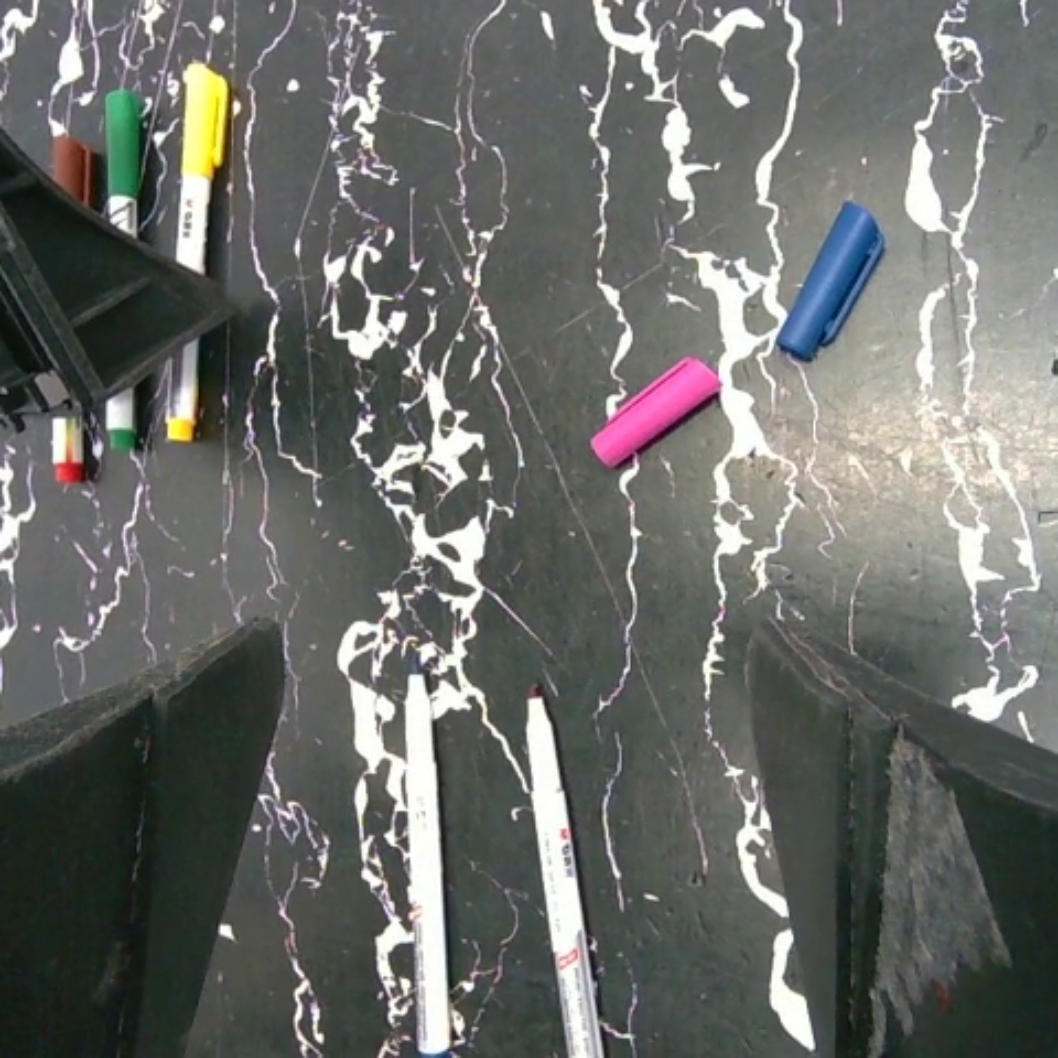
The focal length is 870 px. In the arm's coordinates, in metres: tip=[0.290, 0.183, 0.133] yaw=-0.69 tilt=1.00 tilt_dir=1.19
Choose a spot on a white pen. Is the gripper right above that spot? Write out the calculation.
White pen: at (547, 792)
Spot straight below the gripper: (694, 611)
Gap right in the picture ≈ -0.045 m
Gap up in the picture ≈ -0.057 m
Picture right, in the arm's axes = (cos(yaw), sin(yaw)) = (cos(-0.69), sin(-0.69)) = (0.771, -0.637)
Picture up, in the arm's axes = (-sin(yaw), cos(yaw)) = (0.637, 0.771)
Move = gap right × picture right + gap up × picture up = -0.045 × (0.771, -0.637) + (-0.057) × (0.637, 0.771) = (-0.071, -0.015) m
Goal = tip + move = (0.290, 0.183) + (-0.071, -0.015) = (0.219, 0.168) m
Distance to move = √((-0.071)² + (-0.015)²) = 0.073 m
Lined up (within 0.02 m)? 0.073 ≥ 0.02, so no
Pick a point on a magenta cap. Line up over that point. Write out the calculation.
Magenta cap: at (688, 384)
Spot straight below the gripper: (694, 611)
Gap right in the picture ≈ 0.002 m
Gap up in the picture ≈ 0.065 m
Picture right, in the arm's axes = (cos(yaw), sin(yaw)) = (cos(-0.69), sin(-0.69)) = (0.771, -0.637)
Picture up, in the arm's axes = (-sin(yaw), cos(yaw)) = (0.637, 0.771)
Move = gap right × picture right + gap up × picture up = 0.002 × (0.771, -0.637) + 0.065 × (0.637, 0.771) = (0.043, 0.049) m
Goal = tip + move = (0.290, 0.183) + (0.043, 0.049) = (0.333, 0.232) m
Distance to move = √(0.043² + 0.049²) = 0.065 m
Already lined up (within 0.02 m)? 0.065 ≥ 0.02, so no
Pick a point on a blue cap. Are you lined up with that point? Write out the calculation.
Blue cap: at (851, 252)
Spot straight below the gripper: (694, 611)
Gap right in the picture ≈ 0.047 m
Gap up in the picture ≈ 0.097 m
Picture right, in the arm's axes = (cos(yaw), sin(yaw)) = (cos(-0.69), sin(-0.69)) = (0.771, -0.637)
Picture up, in the arm's axes = (-sin(yaw), cos(yaw)) = (0.637, 0.771)
Move = gap right × picture right + gap up × picture up = 0.047 × (0.771, -0.637) + 0.097 × (0.637, 0.771) = (0.098, 0.045) m
Goal = tip + move = (0.290, 0.183) + (0.098, 0.045) = (0.388, 0.228) m
Distance to move = √(0.098² + 0.045²) = 0.108 m
Lined up (within 0.02 m)? 0.108 ≥ 0.02, so no
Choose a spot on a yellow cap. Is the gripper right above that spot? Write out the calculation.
Yellow cap: at (203, 126)
Spot straight below the gripper: (694, 611)
Gap right in the picture ≈ -0.180 m
Gap up in the picture ≈ 0.178 m
Picture right, in the arm's axes = (cos(yaw), sin(yaw)) = (cos(-0.69), sin(-0.69)) = (0.771, -0.637)
Picture up, in the arm's axes = (-sin(yaw), cos(yaw)) = (0.637, 0.771)
Move = gap right × picture right + gap up × picture up = -0.180 × (0.771, -0.637) + 0.178 × (0.637, 0.771) = (-0.025, 0.252) m
Goal = tip + move = (0.290, 0.183) + (-0.025, 0.252) = (0.265, 0.435) m
Distance to move = √((-0.025)² + 0.252²) = 0.253 m
Lined up (within 0.02 m)? 0.253 ≥ 0.02, so no
